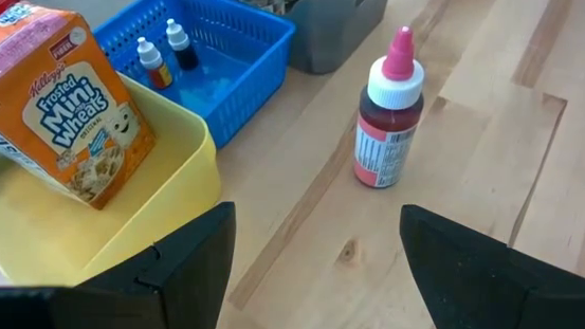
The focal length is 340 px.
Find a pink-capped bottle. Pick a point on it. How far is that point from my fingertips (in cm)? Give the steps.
Where the fingertips would meet: pixel (319, 217), depth: about 11.0 cm
Pink-capped bottle: pixel (391, 99), depth: about 17.4 cm
Ahead = object depth - fingertip depth = 17.4 - 11.0 = 6.4 cm
Right of the fingertips: about 4.3 cm
Down from the fingertips: about -4.8 cm
Distance = sqrt(ahead^2 + right^2 + down^2) = sqrt(6.4^2 + 4.3^2 + (-4.8)^2) = 9.1 cm
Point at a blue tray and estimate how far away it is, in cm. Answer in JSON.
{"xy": [240, 36], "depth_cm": 30.7}
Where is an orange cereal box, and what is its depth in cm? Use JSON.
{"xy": [38, 97], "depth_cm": 18.4}
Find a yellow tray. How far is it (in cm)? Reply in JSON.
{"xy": [53, 240], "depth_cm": 24.8}
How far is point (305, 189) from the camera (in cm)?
24.9
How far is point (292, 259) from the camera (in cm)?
22.3
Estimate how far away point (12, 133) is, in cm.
17.7
